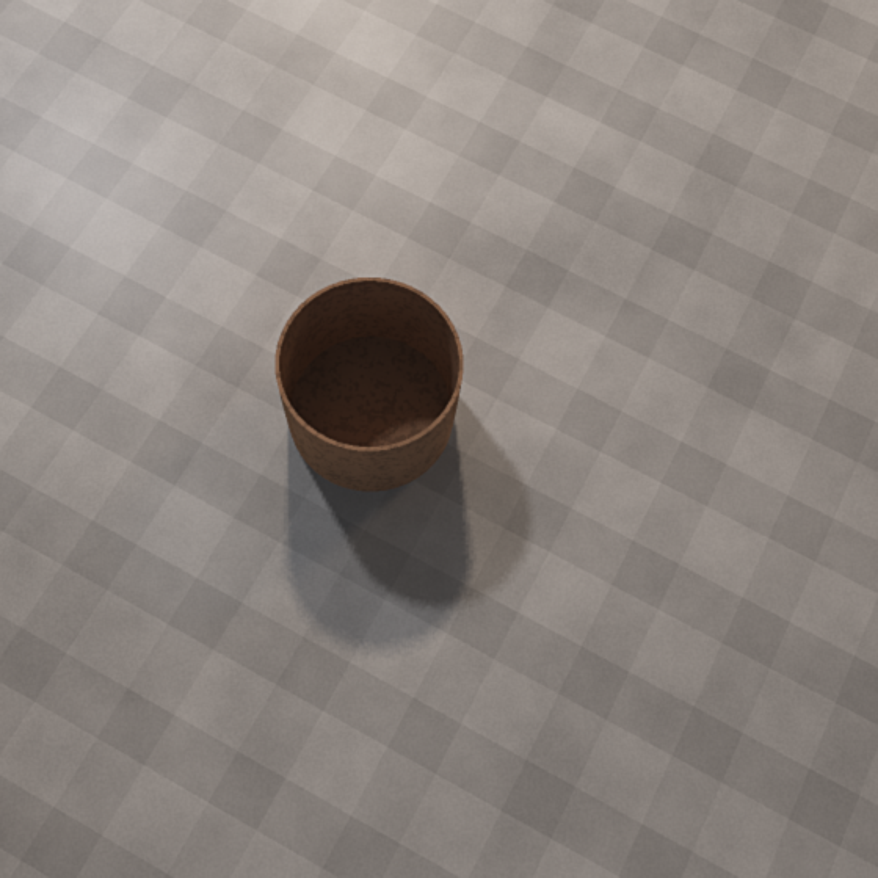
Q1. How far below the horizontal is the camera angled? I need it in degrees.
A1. 71

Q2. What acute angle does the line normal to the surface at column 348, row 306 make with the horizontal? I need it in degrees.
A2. 0

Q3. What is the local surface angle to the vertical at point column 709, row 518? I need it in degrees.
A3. 90

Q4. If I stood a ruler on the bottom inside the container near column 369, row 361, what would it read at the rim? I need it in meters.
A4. 0.043

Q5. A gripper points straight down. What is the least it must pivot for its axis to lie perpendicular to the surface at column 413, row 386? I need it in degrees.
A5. 0

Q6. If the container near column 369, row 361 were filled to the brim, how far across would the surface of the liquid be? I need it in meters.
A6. 0.058

